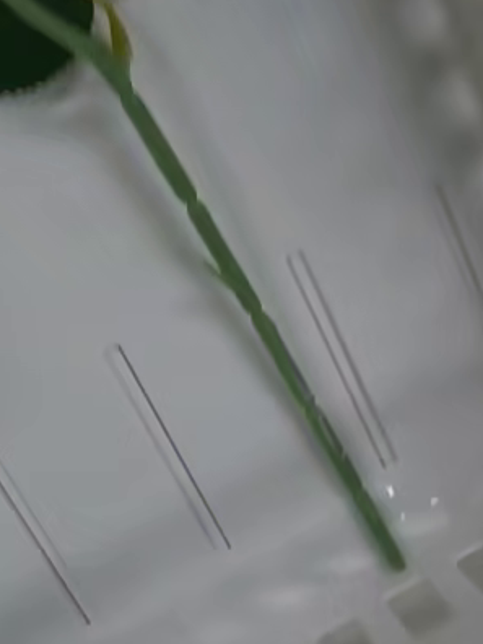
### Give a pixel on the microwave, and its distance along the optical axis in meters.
No microwave visible

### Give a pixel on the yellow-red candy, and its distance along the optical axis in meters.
Not in view

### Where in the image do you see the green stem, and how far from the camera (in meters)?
(233, 282), 0.187 m

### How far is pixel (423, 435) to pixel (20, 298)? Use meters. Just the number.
0.130

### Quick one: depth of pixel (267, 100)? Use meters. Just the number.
0.189

